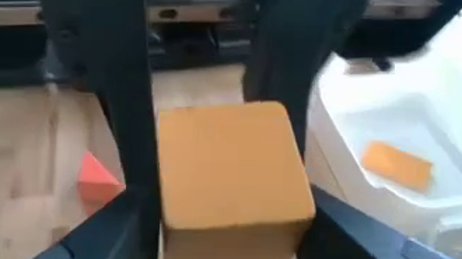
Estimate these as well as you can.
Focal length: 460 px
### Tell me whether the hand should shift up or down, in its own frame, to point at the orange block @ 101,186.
down

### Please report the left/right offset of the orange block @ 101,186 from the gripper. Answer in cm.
8.4 cm left

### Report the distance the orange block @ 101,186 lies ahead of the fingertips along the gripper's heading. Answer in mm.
roughly 279 mm

